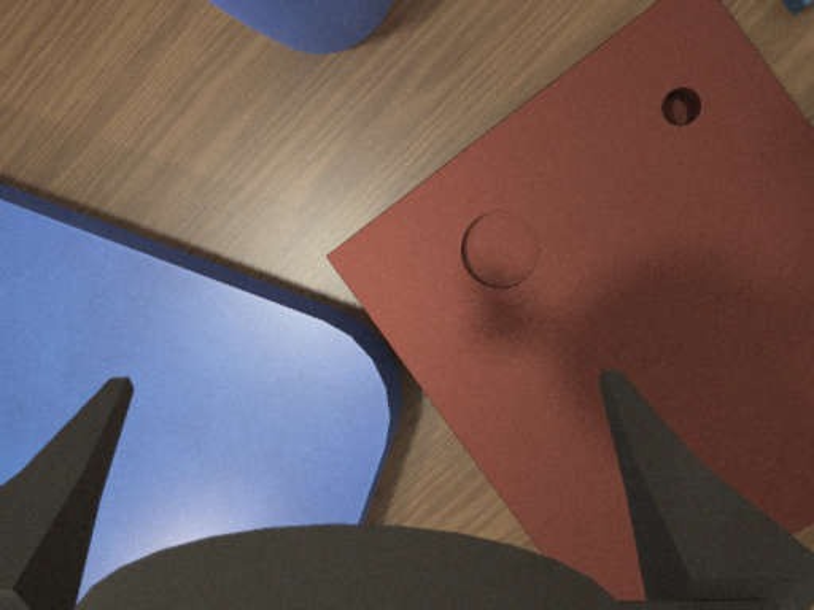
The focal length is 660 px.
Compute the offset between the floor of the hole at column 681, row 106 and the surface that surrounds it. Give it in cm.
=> 2
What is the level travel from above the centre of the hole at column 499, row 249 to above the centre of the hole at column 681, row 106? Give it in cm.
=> 9
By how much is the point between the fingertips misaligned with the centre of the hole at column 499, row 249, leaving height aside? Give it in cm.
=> 3
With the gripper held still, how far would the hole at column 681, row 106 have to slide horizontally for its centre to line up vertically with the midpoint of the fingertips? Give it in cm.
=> 12
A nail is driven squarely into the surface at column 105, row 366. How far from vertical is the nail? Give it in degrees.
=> 0
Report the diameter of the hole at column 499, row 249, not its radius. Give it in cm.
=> 3
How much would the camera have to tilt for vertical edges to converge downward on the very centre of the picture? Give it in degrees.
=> 12
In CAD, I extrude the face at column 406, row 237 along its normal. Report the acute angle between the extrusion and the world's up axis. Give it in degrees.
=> 0
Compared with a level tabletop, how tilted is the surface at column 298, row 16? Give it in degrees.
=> 89
